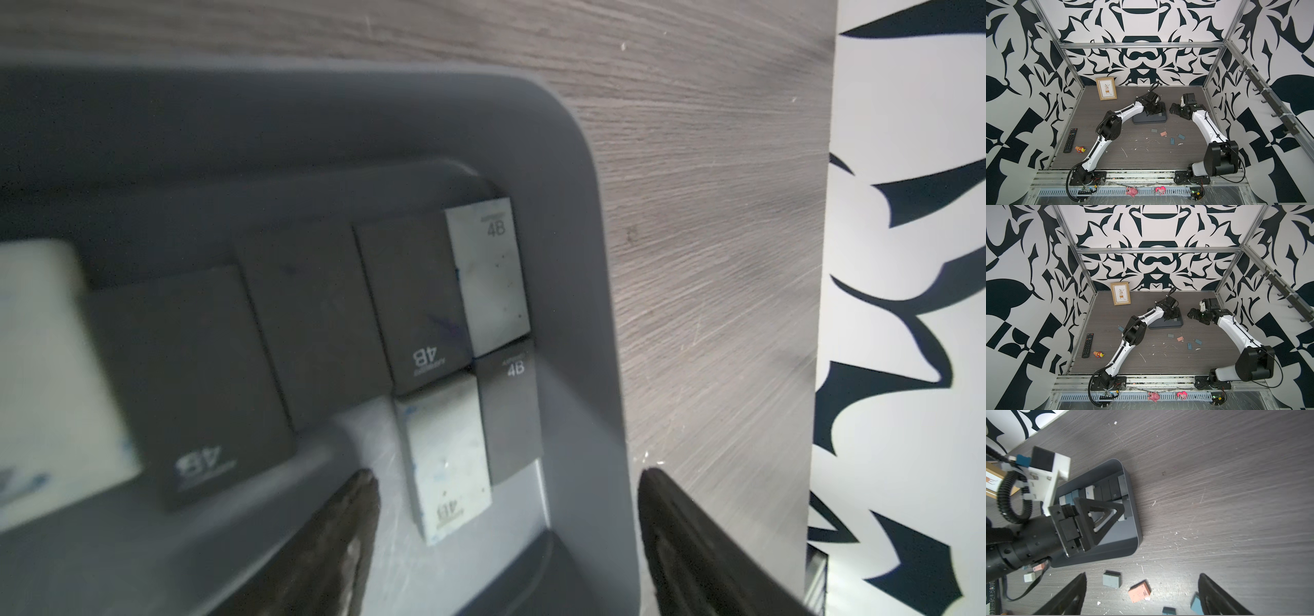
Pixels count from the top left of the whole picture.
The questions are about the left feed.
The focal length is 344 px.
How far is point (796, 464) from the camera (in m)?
0.365
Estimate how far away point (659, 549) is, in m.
0.083
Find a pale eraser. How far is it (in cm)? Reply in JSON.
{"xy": [448, 469], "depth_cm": 10.4}
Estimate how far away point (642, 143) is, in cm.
16.7
